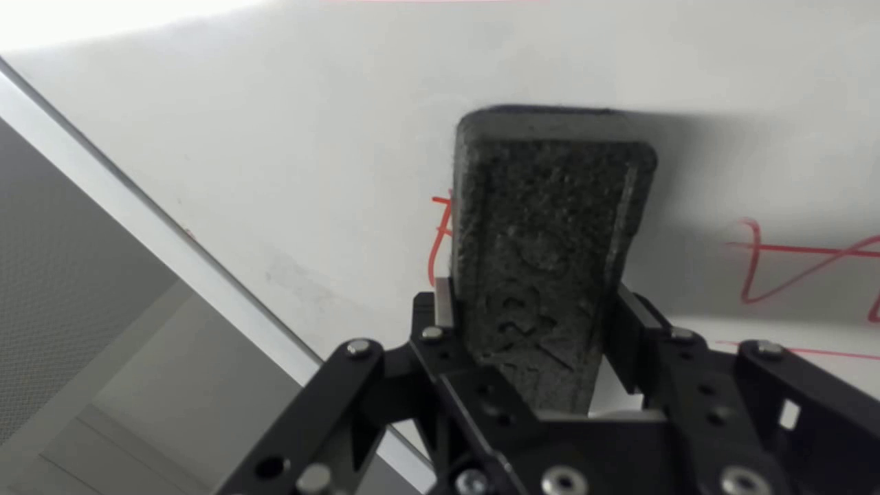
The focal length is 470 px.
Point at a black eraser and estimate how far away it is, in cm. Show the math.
Location: (551, 206)
Edges: (452, 251), (624, 264)
Size in pixels = √((624 − 452)² + (264 − 251)²) = 172 px
True size ≈ 5.0 cm
Distance = focal length × true size / size in pixels = 470 × 5.0 / 172 = 13.7 cm
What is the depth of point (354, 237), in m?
0.195
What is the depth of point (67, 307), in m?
0.673
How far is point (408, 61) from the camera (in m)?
0.150
